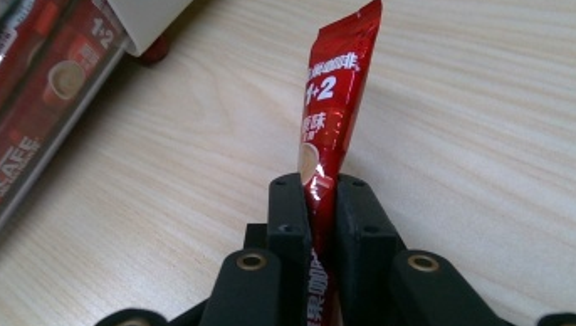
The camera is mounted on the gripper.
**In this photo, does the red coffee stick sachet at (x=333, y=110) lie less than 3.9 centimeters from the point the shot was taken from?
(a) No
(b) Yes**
(a)

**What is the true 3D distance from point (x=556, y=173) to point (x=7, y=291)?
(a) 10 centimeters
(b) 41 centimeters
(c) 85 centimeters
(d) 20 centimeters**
(d)

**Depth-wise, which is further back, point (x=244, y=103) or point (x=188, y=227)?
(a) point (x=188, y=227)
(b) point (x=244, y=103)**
(b)

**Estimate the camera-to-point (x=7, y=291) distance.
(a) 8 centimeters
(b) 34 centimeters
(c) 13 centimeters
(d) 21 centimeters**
(c)

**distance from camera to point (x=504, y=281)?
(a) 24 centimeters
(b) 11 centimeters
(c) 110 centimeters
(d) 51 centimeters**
(b)

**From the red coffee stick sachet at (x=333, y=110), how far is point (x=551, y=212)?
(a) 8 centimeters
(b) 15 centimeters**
(a)

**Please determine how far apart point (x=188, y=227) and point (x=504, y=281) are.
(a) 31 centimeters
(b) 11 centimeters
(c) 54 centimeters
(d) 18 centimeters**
(b)

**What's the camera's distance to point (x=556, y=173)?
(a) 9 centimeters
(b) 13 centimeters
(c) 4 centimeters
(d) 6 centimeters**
(b)

